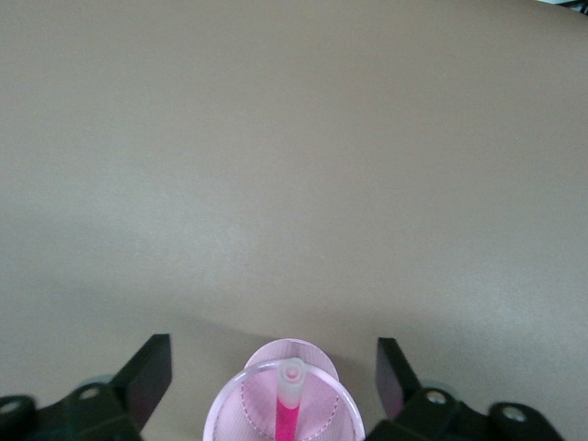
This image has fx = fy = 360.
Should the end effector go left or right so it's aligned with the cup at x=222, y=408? For the cup at x=222, y=408, it's left.
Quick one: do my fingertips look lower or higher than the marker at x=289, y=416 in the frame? In the frame, the fingertips appear higher than the marker at x=289, y=416.
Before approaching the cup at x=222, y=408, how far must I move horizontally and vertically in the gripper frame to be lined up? The gripper should go 3.4 centimetres left and 5.2 centimetres down.
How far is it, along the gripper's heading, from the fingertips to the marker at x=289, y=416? 4.7 centimetres or so.
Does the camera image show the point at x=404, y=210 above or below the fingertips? The point at x=404, y=210 appears above the fingertips in the camera image.
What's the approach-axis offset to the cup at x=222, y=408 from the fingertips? 4.4 centimetres or so.
